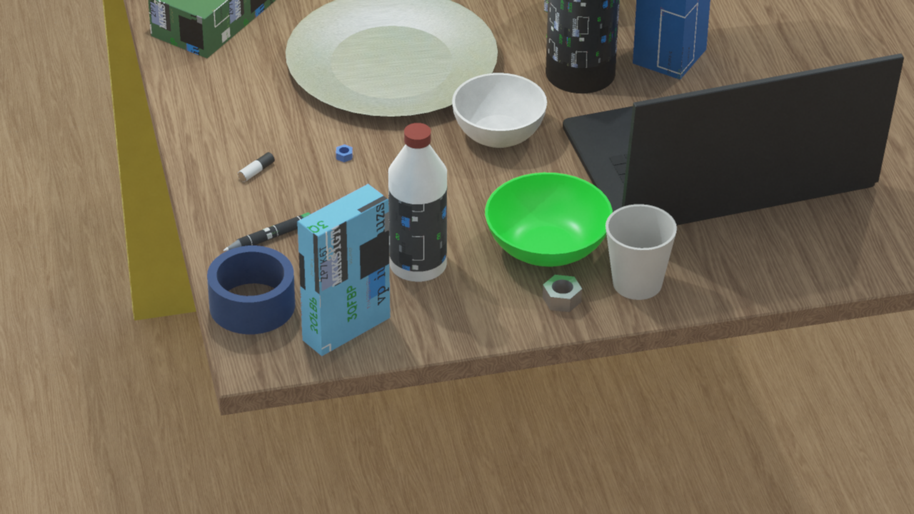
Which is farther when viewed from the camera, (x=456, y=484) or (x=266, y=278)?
(x=456, y=484)

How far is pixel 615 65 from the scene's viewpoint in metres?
3.41

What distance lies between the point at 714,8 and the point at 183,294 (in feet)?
3.61

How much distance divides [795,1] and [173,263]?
3.745 feet

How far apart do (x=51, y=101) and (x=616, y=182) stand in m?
1.69

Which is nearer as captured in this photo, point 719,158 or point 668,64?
point 719,158

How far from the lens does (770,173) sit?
3.17 meters

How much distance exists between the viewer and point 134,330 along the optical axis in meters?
4.22

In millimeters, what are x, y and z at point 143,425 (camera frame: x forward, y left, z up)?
(4065, 468, -251)

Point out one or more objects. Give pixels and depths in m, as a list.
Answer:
- laptop (744, 141): 3.122 m

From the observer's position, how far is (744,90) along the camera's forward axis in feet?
10.04

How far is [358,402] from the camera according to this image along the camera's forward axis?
13.465 ft

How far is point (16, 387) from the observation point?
162.44 inches

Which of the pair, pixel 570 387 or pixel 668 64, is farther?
pixel 570 387

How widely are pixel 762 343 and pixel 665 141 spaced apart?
118.1cm

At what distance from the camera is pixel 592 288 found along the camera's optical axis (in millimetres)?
3109

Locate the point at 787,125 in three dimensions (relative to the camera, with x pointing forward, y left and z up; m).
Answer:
(3.124, -0.379, 0.151)

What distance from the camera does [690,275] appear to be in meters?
3.13
